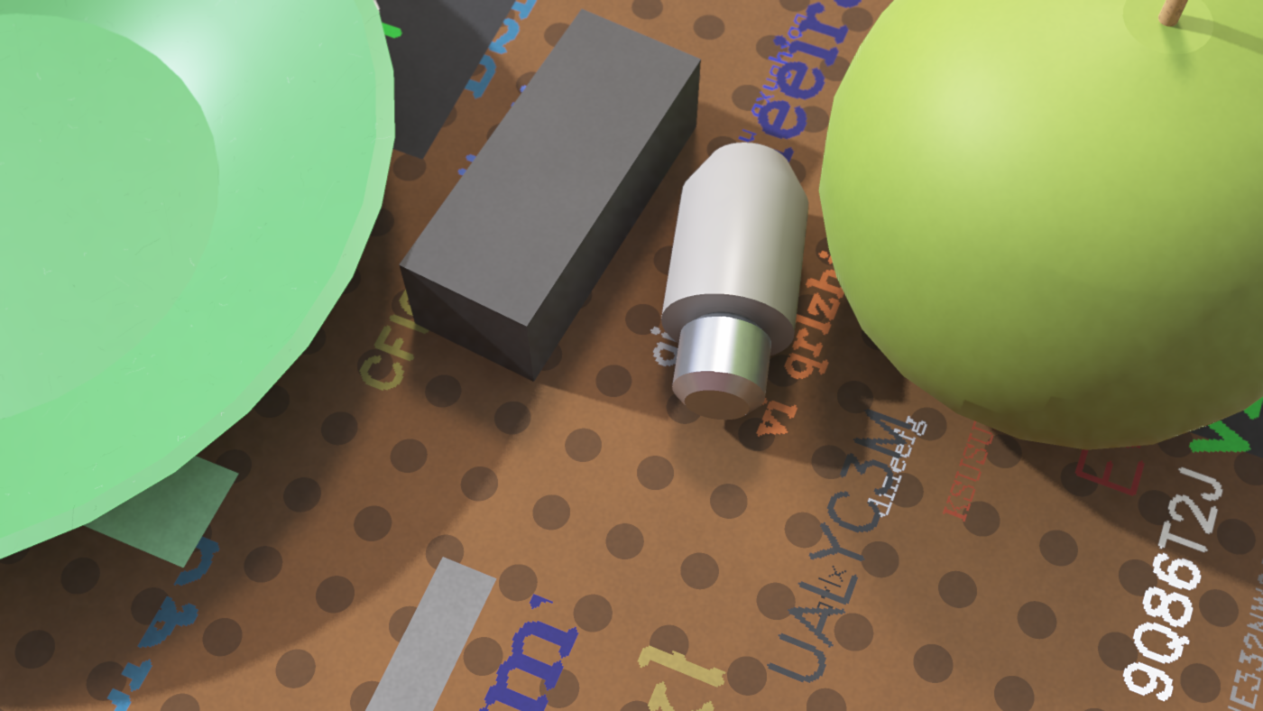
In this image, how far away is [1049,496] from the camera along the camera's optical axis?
237 millimetres

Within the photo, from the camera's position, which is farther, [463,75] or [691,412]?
[463,75]

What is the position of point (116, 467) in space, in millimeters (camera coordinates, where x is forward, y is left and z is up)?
(217, 75, -16)

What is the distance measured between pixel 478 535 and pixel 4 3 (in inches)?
5.50

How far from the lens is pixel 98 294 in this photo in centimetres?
25.0

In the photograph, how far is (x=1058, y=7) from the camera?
0.192 meters

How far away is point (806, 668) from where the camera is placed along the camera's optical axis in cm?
22.4

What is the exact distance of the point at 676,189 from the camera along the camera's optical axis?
0.868ft

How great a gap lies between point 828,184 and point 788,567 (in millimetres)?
60

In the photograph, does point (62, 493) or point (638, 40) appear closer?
point (62, 493)

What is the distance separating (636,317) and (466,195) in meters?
0.036

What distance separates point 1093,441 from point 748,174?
69 mm

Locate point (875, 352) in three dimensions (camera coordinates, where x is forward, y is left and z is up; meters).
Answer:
(0.249, -0.041, 0.001)

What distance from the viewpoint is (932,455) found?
24.1 cm

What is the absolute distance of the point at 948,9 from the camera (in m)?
0.200

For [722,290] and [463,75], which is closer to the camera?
[722,290]

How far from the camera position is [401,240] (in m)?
0.260

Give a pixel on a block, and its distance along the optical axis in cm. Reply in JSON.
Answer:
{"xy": [553, 194], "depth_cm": 24.1}
